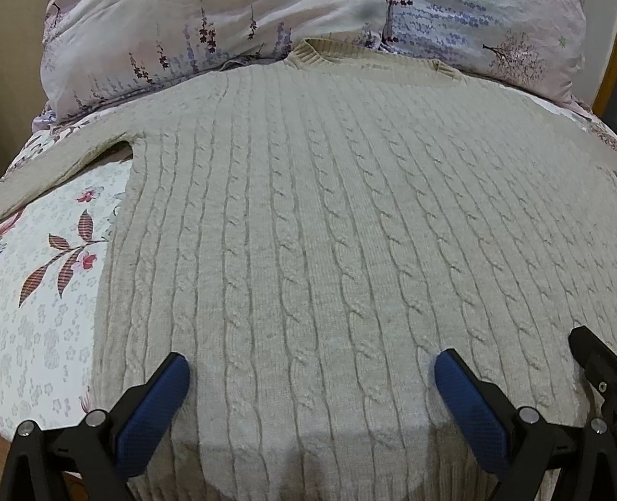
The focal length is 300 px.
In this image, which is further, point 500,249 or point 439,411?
point 500,249

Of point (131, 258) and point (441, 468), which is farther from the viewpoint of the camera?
point (131, 258)

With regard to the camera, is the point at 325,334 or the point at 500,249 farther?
the point at 500,249

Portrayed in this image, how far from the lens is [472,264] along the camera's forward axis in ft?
0.429

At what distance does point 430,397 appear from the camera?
9.5cm

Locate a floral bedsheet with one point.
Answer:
(42, 268)

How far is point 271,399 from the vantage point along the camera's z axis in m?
0.098

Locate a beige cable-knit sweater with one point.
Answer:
(339, 229)

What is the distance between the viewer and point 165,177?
17.9 centimetres

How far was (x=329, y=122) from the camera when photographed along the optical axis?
0.710 feet

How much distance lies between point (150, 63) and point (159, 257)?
317mm

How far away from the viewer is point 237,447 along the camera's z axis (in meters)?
0.086

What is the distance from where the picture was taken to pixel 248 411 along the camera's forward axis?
95 mm

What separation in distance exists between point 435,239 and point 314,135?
117 mm

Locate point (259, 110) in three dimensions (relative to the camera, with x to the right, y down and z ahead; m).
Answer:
(-0.043, -0.122, 0.235)

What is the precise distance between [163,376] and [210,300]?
4.4 centimetres

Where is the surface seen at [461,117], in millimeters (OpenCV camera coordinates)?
(147, -133, 238)

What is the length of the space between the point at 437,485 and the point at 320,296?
9.1cm

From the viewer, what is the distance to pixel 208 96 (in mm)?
264

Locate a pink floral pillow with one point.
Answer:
[315, 13]
